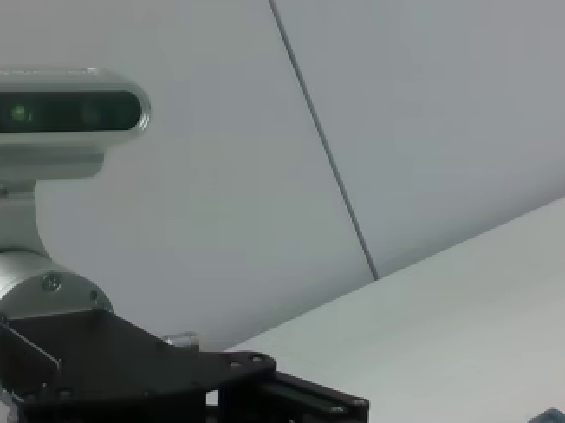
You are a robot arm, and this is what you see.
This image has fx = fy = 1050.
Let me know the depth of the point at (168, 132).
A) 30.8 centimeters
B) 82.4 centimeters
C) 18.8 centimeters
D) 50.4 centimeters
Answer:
B
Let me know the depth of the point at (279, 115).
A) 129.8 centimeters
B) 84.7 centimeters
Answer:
B
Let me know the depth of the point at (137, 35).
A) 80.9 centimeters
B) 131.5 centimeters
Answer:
A
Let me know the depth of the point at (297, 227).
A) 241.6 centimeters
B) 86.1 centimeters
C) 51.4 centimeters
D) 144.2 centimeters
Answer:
B
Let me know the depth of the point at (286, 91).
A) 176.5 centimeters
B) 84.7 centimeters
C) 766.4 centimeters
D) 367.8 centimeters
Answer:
B
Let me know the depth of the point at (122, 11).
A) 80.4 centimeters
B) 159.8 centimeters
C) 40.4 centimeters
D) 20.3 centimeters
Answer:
A
